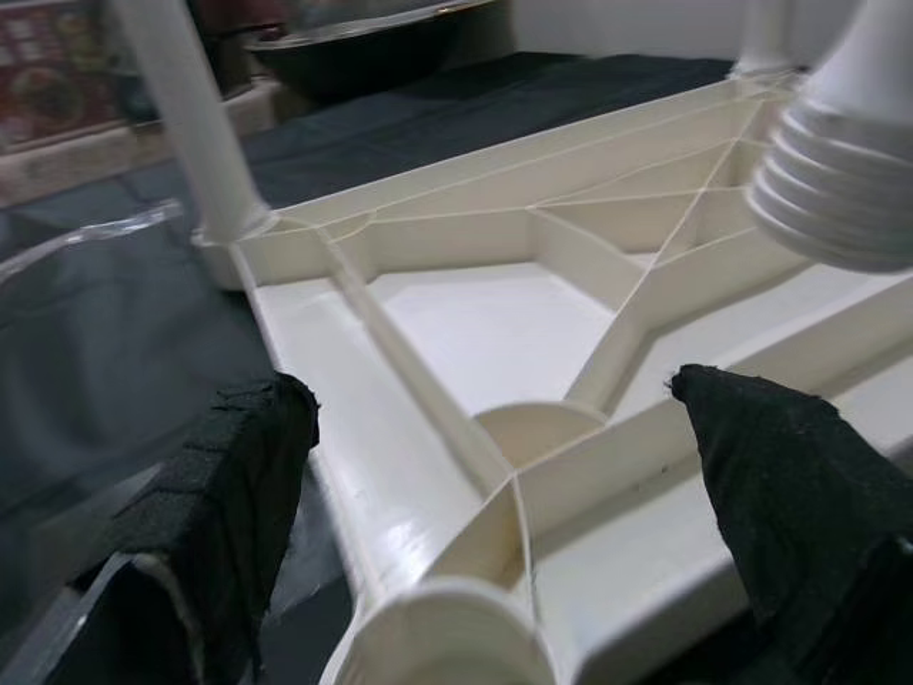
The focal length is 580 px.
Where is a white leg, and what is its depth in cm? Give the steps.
Position in the image: (157, 24)
Edges: (173, 143), (229, 122)
Size in pixels = √((229 − 173)² + (143 − 122)²) = 60 px
Actual size ≈ 3.6 cm
Distance from the camera = focal length × actual size / size in pixels = 580 × 3.6 / 60 = 34.8 cm
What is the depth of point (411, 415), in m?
0.231
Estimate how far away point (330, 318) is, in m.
0.313
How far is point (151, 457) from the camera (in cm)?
26.0
